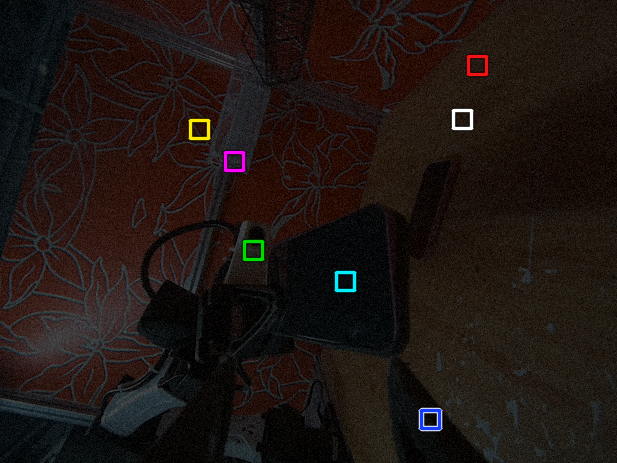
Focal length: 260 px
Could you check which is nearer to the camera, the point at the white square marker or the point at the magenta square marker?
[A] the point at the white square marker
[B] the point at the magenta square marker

[A]

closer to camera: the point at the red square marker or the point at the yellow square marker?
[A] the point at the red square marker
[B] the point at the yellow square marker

[A]

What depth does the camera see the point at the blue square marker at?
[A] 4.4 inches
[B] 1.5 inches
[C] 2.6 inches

[C]

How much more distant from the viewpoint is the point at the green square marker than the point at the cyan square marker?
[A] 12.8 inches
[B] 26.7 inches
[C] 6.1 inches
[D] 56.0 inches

[C]

